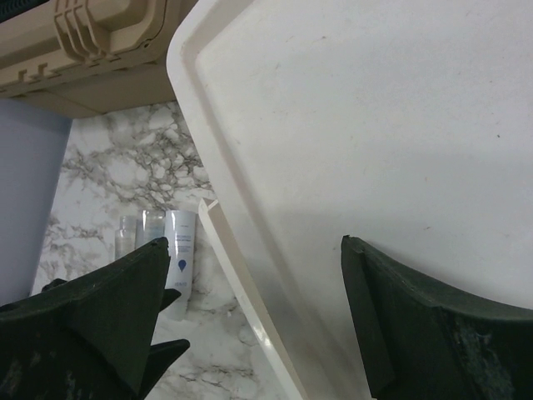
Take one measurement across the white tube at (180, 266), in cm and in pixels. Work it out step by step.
Actual size ≈ 15.5 cm
Edges: (180, 211), (180, 319)
Size in pixels = 319 − 211 = 108 px
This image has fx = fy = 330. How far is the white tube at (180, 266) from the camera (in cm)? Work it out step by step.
Depth = focal length × actual size ÷ size in pixels = 330 × 15.5 ÷ 108 = 47.4 cm
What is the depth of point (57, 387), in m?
0.072
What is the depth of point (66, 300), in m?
0.079
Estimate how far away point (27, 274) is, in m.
0.712
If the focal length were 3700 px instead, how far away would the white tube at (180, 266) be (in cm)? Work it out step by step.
Depth = focal length × actual size ÷ size in pixels = 3700 × 15.5 ÷ 108 = 531.0 cm
